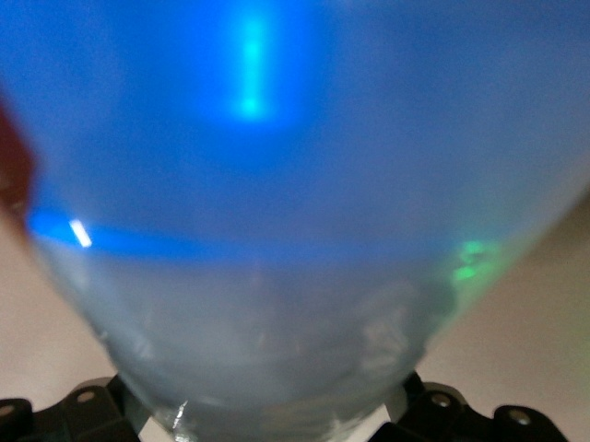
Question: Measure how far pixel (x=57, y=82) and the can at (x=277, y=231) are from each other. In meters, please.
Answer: about 0.102 m

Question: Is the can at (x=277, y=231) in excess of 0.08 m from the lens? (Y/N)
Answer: Y

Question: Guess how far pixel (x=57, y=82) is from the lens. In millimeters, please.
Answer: about 132 mm

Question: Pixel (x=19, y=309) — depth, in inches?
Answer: about 8.9 in

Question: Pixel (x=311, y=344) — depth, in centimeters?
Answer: about 17.9 cm

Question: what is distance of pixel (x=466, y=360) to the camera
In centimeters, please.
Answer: about 18.6 cm

